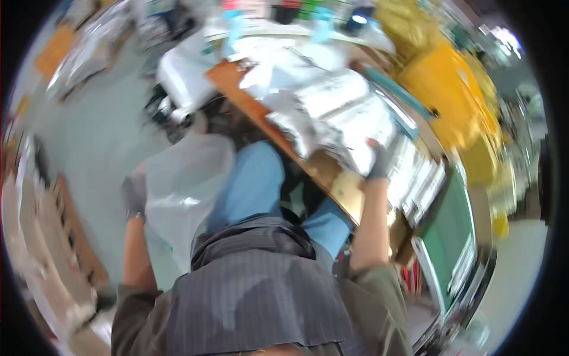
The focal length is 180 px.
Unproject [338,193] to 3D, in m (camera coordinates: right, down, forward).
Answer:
(0.181, 0.040, 0.497)

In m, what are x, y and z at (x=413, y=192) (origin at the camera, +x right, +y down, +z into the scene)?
(0.480, 0.043, 0.494)

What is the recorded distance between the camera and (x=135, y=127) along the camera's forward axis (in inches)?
37.80

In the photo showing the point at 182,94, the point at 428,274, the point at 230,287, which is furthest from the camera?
the point at 182,94

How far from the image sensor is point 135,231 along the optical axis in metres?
0.270

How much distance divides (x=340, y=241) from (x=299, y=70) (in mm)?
541

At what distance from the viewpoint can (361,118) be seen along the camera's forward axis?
0.392m

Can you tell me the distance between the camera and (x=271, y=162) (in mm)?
508

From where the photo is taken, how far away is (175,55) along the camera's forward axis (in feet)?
2.161

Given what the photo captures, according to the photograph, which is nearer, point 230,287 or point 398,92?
point 230,287

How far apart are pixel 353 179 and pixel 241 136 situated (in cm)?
73.6

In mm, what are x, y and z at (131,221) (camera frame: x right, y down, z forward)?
(-294, 84, 276)

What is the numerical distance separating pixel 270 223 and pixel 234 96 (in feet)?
1.273

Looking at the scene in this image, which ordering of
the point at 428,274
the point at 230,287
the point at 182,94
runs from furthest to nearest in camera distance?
the point at 182,94 > the point at 428,274 > the point at 230,287

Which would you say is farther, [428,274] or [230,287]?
[428,274]

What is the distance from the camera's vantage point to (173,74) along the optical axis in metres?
0.676

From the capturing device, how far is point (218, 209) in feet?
1.600

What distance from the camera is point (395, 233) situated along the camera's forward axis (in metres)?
0.497

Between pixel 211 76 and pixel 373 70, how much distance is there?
0.561m

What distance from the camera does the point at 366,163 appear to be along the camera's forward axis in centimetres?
37.5

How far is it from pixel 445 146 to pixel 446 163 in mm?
72

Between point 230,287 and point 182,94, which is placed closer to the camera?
point 230,287

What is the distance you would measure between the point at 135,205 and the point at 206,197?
24.9 centimetres
